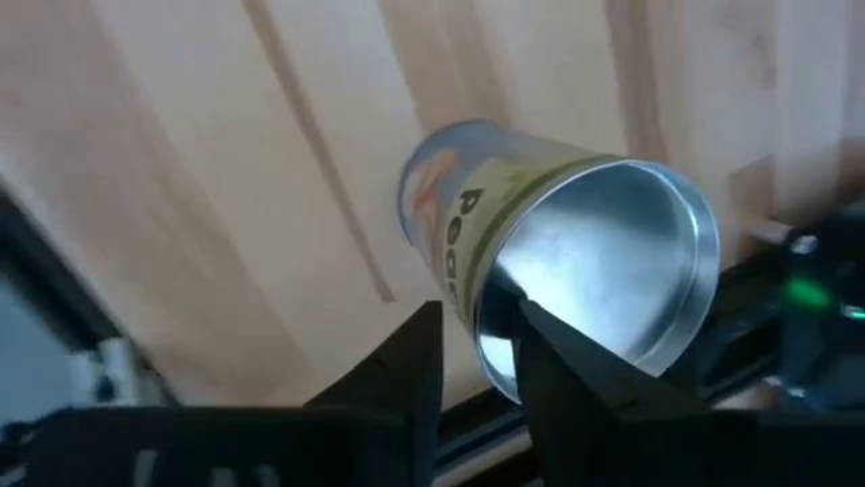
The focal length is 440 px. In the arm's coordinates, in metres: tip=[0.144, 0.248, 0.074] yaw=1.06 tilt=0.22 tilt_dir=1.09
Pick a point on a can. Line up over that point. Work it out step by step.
Can: at (542, 232)
Spot straight below the gripper: (479, 322)
Gap right in the image ≈ 0.016 m
Gap up in the image ≈ 0.021 m
Image right, in the arm's axes = (cos(yaw), sin(yaw)) = (cos(1.06), sin(1.06)) = (0.489, 0.872)
Image up, in the arm's axes = (-sin(yaw), cos(yaw)) = (-0.872, 0.489)
Move = gap right × image right + gap up × image up = 0.016 × (0.489, 0.872) + 0.021 × (-0.872, 0.489) = (-0.010, 0.024) m
Goal = tip + move = (0.144, 0.248) + (-0.010, 0.024) = (0.134, 0.272) m
Distance to move = √((-0.010)² + 0.024²) = 0.026 m
Lined up already (within 0.02 m)? 0.026 ≥ 0.02, so no
